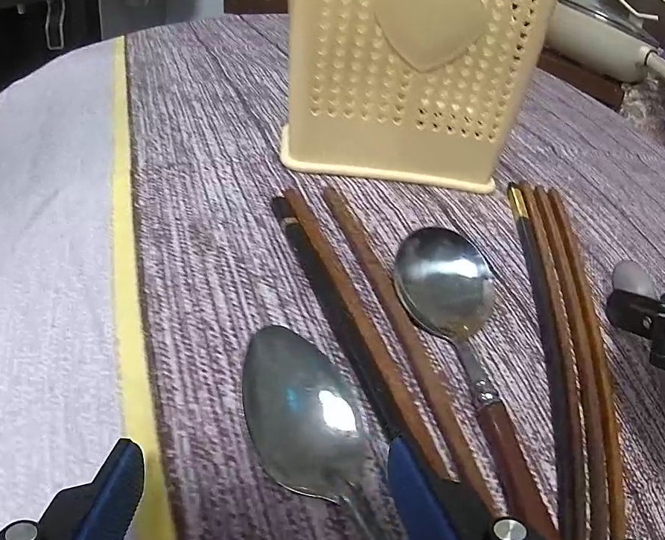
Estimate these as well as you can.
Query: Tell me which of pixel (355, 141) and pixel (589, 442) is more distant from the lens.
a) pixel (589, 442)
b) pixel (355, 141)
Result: b
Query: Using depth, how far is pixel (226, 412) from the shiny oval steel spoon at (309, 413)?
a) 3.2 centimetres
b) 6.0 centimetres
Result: a
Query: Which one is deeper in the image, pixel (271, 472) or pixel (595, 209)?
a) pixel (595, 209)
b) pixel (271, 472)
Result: a
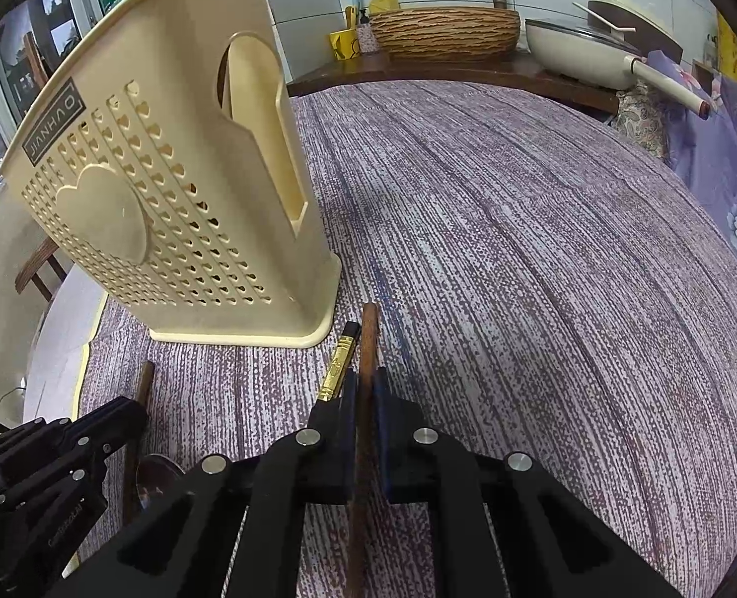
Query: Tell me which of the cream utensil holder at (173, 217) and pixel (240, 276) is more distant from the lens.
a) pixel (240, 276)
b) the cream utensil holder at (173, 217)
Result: a
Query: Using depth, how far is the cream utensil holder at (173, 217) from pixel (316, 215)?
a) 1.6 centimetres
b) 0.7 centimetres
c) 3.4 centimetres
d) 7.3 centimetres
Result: d
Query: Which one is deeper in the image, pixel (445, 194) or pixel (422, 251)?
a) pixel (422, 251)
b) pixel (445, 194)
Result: b
